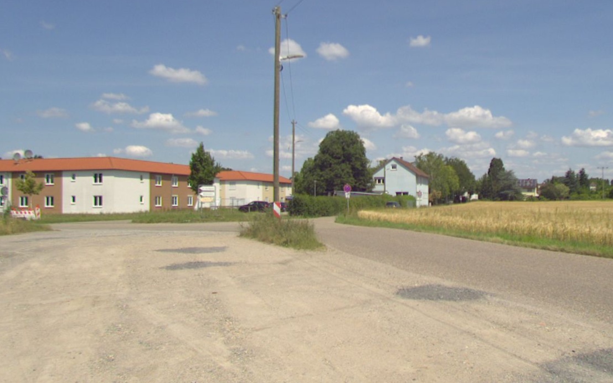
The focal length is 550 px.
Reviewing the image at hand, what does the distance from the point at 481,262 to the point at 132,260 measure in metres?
8.66

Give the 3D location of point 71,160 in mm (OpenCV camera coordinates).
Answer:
(-31045, -3961, 77489)

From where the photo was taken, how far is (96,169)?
72.8m

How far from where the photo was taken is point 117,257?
15.7 m

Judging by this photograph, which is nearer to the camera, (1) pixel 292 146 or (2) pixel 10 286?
(2) pixel 10 286

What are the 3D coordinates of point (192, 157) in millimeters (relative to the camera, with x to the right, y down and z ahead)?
(-9567, -2840, 48518)

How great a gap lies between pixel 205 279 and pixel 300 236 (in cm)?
684

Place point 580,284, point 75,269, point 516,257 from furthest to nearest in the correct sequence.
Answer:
point 75,269
point 516,257
point 580,284

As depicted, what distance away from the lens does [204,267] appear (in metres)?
12.9

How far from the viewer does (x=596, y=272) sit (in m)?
9.49

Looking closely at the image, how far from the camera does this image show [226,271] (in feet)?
39.2

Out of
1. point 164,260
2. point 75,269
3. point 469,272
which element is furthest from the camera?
point 164,260

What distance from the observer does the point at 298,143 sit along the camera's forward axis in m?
54.2

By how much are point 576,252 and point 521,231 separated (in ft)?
16.0

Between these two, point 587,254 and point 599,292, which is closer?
point 599,292

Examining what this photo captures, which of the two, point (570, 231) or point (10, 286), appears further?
point (570, 231)

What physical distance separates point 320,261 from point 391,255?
5.87ft

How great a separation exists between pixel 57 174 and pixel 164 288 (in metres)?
70.2

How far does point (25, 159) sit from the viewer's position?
78.8 meters

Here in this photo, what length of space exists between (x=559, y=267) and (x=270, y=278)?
18.4ft

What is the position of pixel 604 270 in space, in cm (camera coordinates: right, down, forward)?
(548, 142, 965)

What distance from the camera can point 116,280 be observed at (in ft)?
36.1

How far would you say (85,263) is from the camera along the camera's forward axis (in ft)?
48.1
